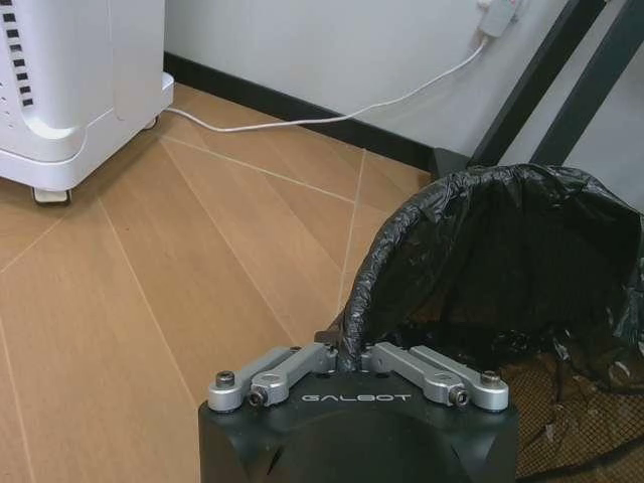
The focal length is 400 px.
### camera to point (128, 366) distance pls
16.7 in

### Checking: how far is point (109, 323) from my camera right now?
17.8 in

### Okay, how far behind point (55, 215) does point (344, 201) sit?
9.0 in

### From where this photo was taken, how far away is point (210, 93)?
36.4 in

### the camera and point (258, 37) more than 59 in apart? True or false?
false

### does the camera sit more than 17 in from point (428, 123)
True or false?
true

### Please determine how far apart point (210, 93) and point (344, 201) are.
17.2 in

